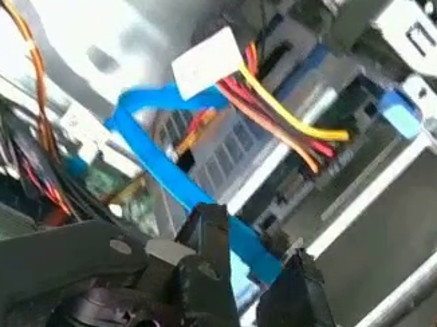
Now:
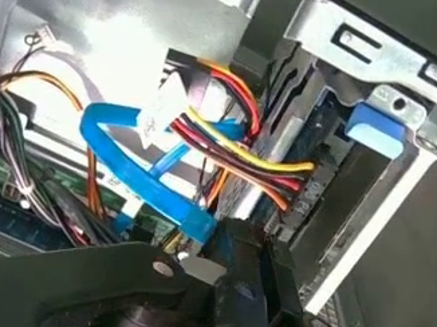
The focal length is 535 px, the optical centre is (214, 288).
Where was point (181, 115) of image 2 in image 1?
[233, 75]
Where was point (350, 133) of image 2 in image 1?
[385, 113]
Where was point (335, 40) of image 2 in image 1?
[408, 35]
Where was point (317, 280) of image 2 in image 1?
[312, 235]
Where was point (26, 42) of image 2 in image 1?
out of view
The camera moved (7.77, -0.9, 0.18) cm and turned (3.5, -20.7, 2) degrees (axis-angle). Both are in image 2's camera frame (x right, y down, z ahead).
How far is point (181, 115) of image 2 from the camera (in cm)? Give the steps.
In image 1: (233, 75)
Lens distortion: small
With the camera's turn undone = (233, 75) rotated by (-3.5, 20.7, -2) degrees = (428, 93)
Shift in x = 428 - 181 = 247 px
Pixels from centre = 428 - 214 = 214 px
Depth = (focal length × move right - pixels from centre × move ahead) / shift = (535 × 7.77 - 214 × 0.18) / 247 = (4156.95 - 38.52) / 247 = 4118.43 / 247 = 16.7 cm
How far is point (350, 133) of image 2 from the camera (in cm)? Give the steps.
In image 1: (385, 113)
Lens distortion: small
With the camera's turn undone = (385, 113) rotated by (-3.5, 20.7, -2) degrees = (624, 106)
Shift in x = 624 - 350 = 274 px
Pixels from centre = 624 - 214 = 410 px
Depth = (focal length × move right - pixels from centre × move ahead) / shift = (535 × 7.77 - 410 × 0.18) / 274 = (4156.95 - 73.8) / 274 = 4083.15 / 274 = 14.9 cm
